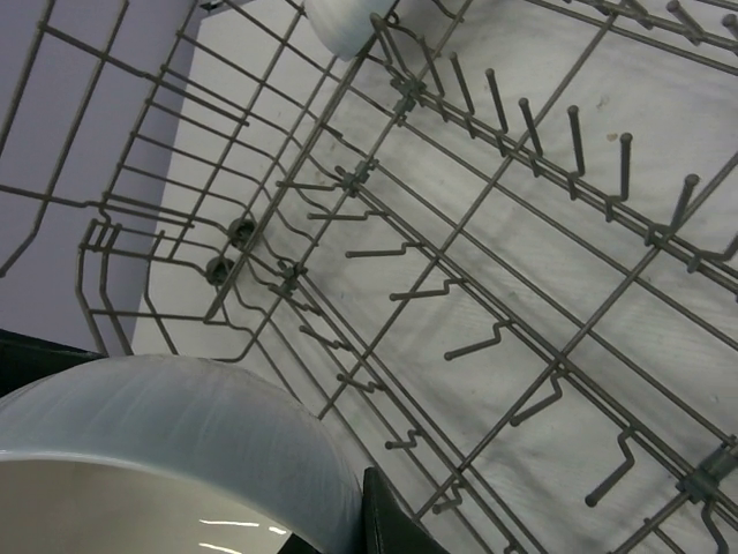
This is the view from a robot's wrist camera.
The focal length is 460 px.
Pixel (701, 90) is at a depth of 0.258 m.
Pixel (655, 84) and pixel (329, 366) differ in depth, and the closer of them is pixel (655, 84).
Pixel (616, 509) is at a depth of 0.261 m.
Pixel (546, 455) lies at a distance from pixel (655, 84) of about 0.238 m.
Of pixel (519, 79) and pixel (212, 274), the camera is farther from pixel (212, 274).
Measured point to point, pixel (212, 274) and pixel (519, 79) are 0.364 m apart.
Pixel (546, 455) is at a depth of 0.288 m.
